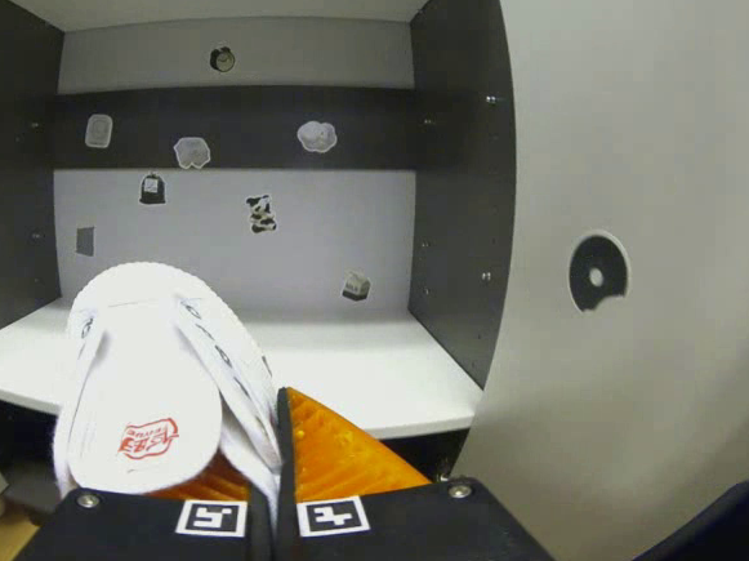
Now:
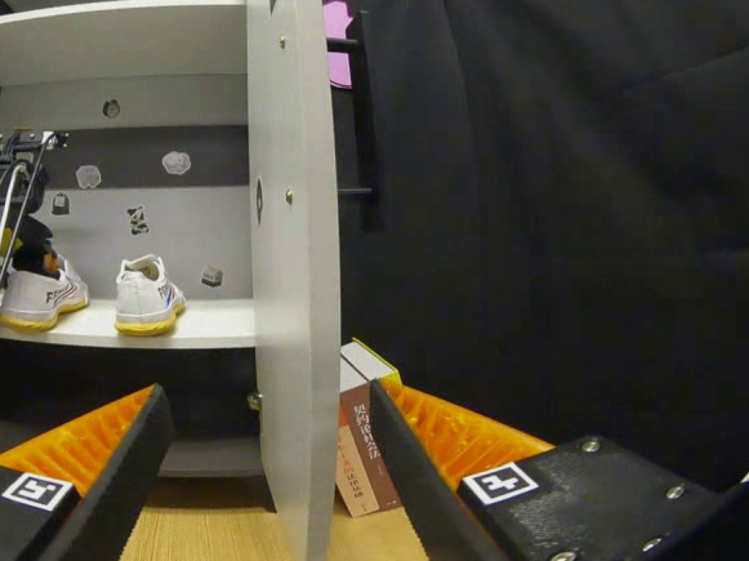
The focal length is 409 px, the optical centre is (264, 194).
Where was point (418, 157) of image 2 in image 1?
hidden
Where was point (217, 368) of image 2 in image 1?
hidden
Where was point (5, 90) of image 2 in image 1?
[70, 36]
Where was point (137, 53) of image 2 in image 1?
out of view
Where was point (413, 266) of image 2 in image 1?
hidden
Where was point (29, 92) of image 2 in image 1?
[104, 37]
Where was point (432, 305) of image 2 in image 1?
hidden
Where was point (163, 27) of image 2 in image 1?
out of view
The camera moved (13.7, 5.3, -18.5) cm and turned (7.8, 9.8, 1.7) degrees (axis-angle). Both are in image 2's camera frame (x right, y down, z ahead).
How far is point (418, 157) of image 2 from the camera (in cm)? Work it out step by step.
In image 1: hidden, so can't triangulate
Estimated depth ≈ 89.4 cm
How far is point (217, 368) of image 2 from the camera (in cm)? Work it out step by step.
In image 1: hidden, so can't triangulate
Estimated depth ≈ 67.3 cm
